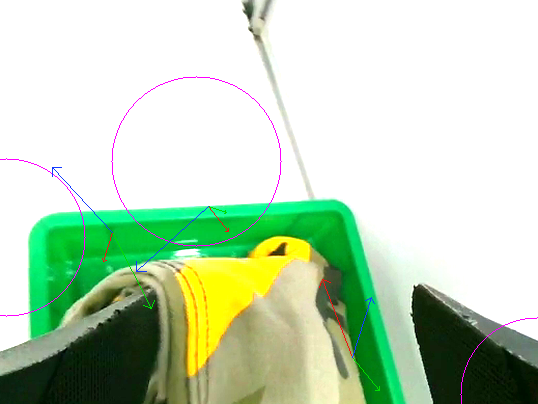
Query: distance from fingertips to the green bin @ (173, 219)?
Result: 18.1 centimetres
